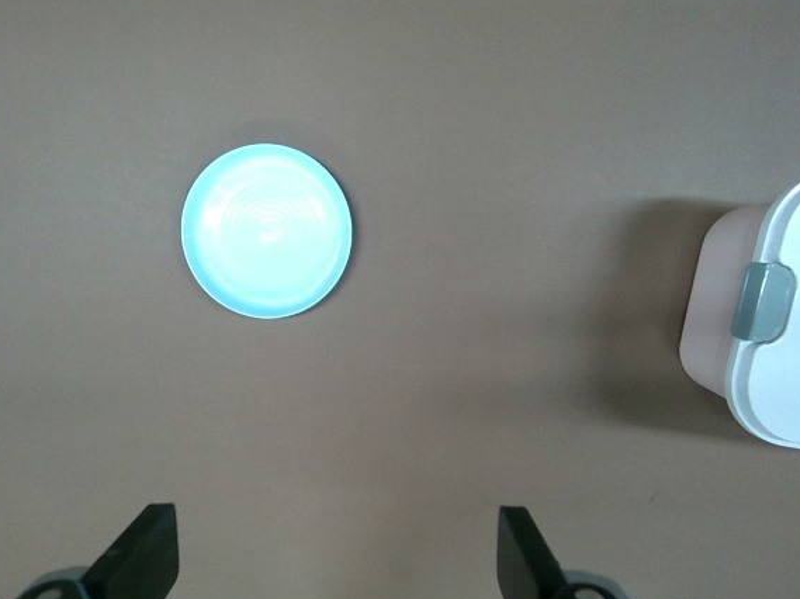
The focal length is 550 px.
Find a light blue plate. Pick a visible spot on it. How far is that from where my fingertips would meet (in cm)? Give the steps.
Where the fingertips would meet: pixel (337, 537), depth ~ 16.4 cm
Light blue plate: pixel (265, 213), depth ~ 59.2 cm
Forward = object depth - fingertip depth = 59.2 - 16.4 = 42.8 cm
Right of the fingertips ~ -10.5 cm
Down from the fingertips ~ -19.0 cm
Total distance = sqrt(forward**2 + right**2 + down**2) = sqrt(42.8**2 + (-10.5)**2 + (-19.0)**2) = 48.0 cm
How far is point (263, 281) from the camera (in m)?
0.603
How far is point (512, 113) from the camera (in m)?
0.575
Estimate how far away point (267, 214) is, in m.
0.592
